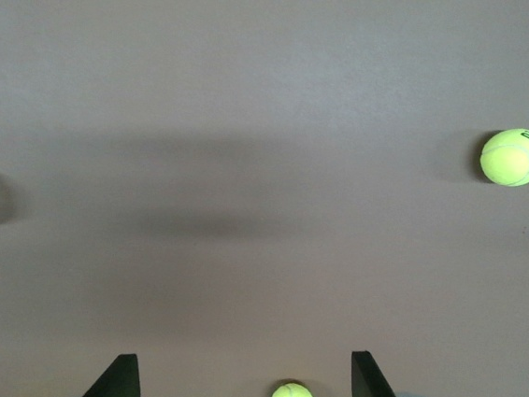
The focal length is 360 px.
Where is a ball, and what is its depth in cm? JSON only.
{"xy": [515, 156], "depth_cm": 39.5}
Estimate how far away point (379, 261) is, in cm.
50.0
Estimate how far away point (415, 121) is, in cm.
44.2
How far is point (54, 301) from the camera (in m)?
0.543
